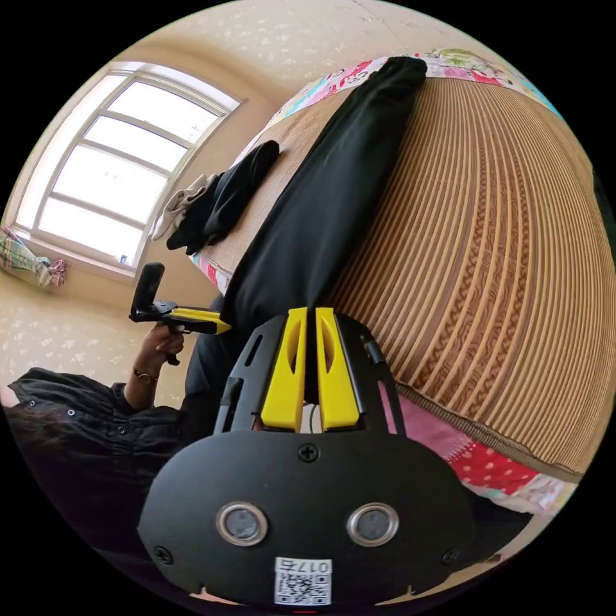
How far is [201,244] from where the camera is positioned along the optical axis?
1.831ft

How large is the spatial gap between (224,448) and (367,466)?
44mm

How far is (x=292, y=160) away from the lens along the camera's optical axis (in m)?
0.329

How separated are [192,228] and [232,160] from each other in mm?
1121

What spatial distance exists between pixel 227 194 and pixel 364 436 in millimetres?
544

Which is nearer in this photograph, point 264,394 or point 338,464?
point 338,464

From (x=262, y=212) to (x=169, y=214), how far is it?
41.8 centimetres

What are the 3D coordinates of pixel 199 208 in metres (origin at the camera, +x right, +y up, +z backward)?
(-0.382, 0.364, -0.492)

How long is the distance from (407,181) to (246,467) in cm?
25.2

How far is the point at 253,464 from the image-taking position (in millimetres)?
40

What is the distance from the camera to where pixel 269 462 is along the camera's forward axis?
0.041 meters

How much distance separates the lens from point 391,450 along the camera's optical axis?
43mm

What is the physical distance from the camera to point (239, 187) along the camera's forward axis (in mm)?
384

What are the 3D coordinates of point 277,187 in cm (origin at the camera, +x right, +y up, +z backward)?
(-7.1, 27.2, -33.1)

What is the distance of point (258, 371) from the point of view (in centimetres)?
7.6

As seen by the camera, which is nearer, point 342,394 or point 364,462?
point 364,462

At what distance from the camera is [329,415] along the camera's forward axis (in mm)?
60

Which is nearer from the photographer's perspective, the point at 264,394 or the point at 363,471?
the point at 363,471

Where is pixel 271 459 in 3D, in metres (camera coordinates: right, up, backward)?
(-0.011, -0.043, -0.042)

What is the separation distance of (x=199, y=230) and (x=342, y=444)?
27.73 inches

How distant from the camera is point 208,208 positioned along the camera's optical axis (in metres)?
0.498
